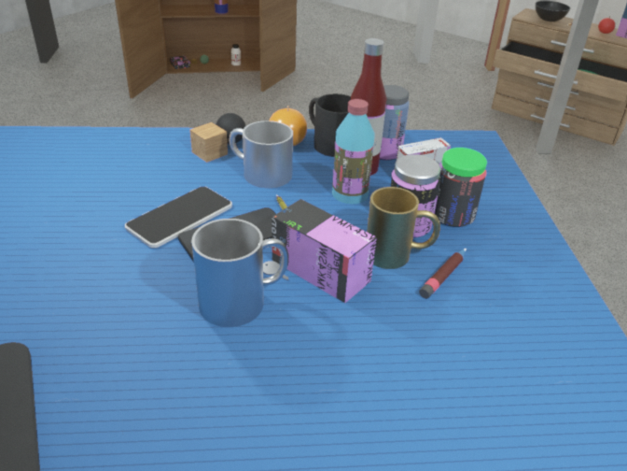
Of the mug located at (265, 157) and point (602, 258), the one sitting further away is point (602, 258).
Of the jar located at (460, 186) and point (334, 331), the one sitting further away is the jar located at (460, 186).
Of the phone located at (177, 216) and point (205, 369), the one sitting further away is the phone located at (177, 216).
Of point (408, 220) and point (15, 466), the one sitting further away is point (408, 220).
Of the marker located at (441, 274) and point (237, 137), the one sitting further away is point (237, 137).
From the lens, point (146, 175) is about 1055mm away.
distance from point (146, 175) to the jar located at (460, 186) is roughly 528mm
